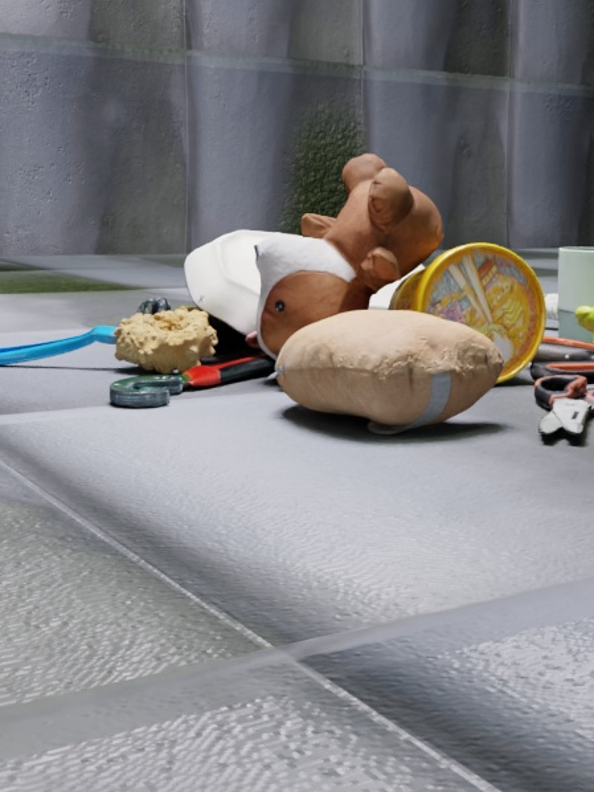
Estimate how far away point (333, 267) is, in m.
0.953
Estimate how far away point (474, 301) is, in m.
1.001
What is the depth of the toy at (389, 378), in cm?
88.8
